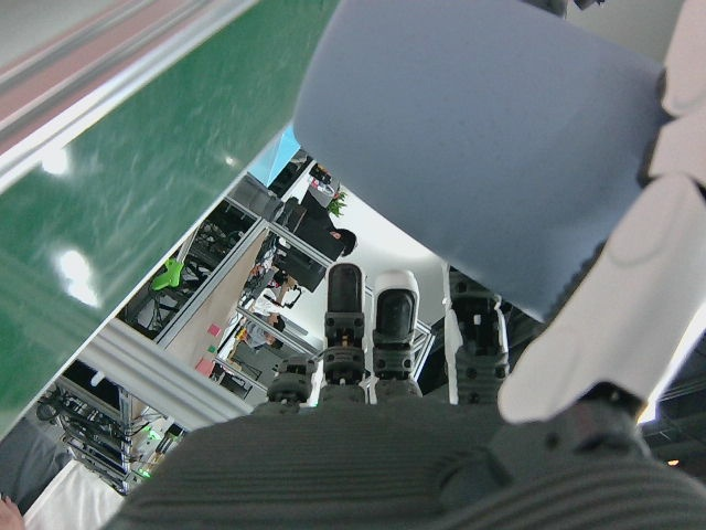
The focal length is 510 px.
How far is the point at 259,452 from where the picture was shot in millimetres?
82

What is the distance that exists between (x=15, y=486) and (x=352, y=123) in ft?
4.62

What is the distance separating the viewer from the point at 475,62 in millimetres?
110

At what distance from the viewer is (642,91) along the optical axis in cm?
10.4

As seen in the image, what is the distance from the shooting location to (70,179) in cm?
28.9

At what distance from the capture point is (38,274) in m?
0.32

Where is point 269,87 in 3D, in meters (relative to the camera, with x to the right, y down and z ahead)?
(-0.087, -0.187, 0.528)

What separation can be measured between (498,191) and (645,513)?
0.242 feet

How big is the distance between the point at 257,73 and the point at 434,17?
0.39 m

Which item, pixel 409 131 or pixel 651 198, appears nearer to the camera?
pixel 651 198

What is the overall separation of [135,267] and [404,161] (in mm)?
409

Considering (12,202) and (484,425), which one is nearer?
(484,425)

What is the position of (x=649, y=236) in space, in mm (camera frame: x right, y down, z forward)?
(41, -4, 70)

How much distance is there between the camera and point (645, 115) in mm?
103

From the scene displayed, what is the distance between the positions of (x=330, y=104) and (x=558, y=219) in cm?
6.1

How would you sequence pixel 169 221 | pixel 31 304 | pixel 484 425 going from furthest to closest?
pixel 169 221 > pixel 31 304 > pixel 484 425

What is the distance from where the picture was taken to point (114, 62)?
10.90 inches

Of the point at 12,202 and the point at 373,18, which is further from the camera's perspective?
the point at 12,202

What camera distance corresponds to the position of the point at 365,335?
0.792 ft

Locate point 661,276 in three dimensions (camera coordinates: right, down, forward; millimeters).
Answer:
(41, 1, 68)

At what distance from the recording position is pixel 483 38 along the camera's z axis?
0.360 feet

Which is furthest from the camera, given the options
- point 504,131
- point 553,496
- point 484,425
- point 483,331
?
point 483,331

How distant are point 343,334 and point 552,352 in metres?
0.15
